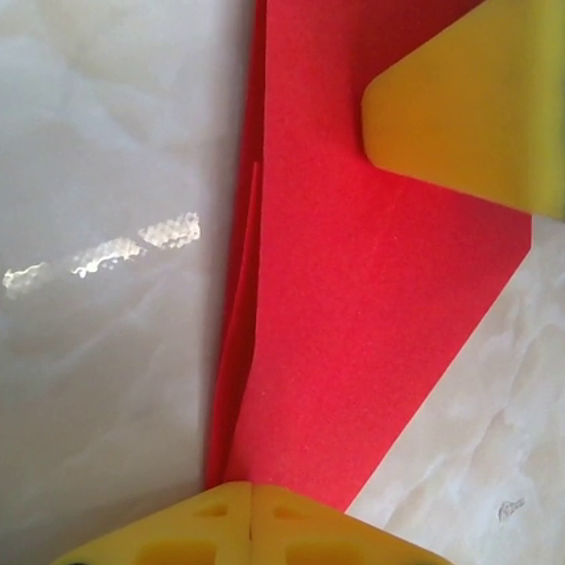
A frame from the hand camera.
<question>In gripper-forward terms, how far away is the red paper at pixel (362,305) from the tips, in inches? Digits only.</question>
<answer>1.1</answer>
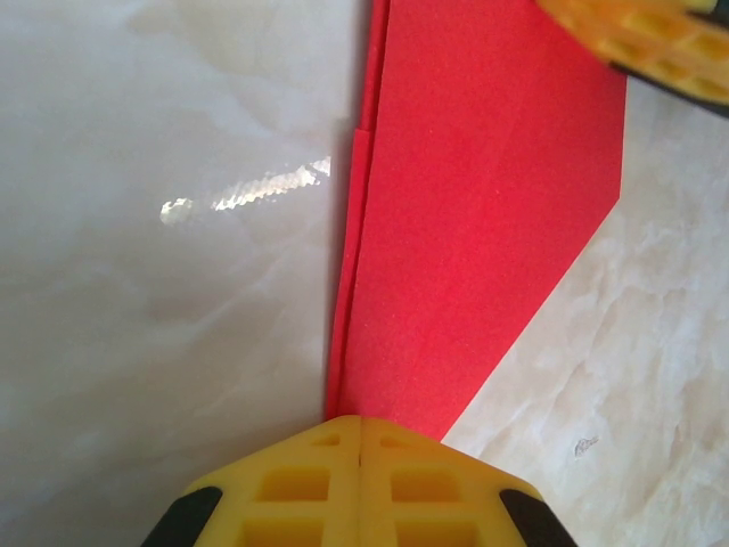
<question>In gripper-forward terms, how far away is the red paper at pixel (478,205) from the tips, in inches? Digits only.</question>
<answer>1.3</answer>
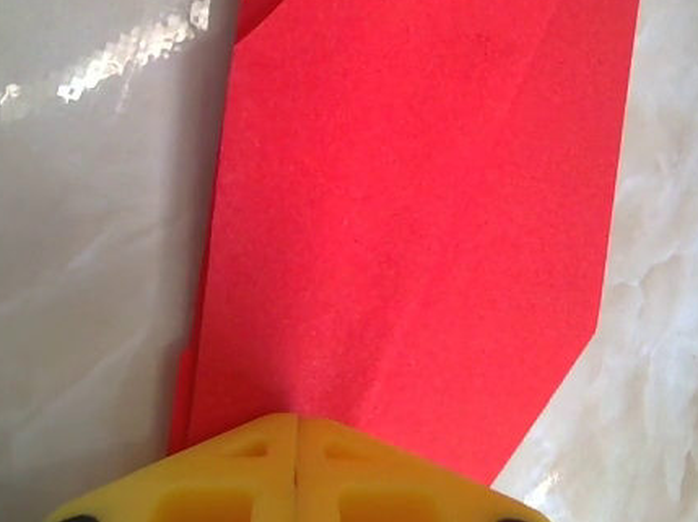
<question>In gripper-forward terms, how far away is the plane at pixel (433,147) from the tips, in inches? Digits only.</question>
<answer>1.0</answer>
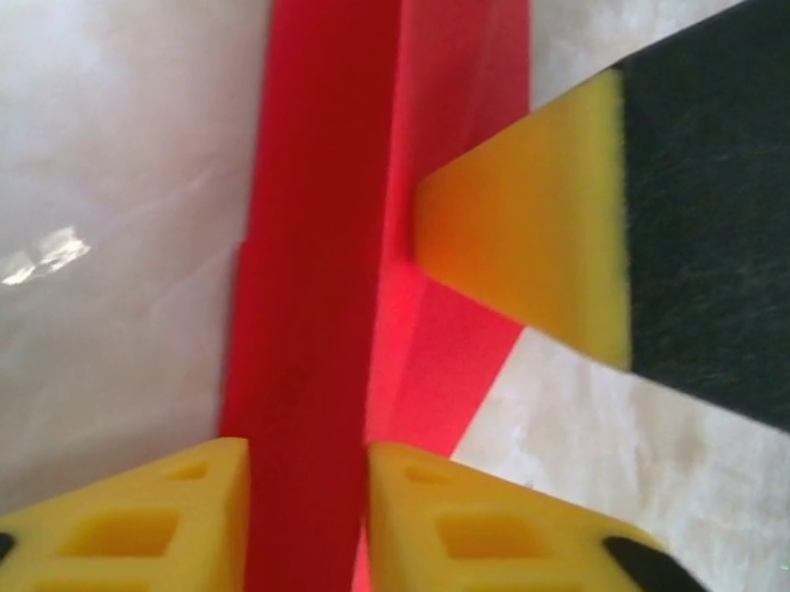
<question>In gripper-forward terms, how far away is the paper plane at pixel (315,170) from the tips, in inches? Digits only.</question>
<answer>1.7</answer>
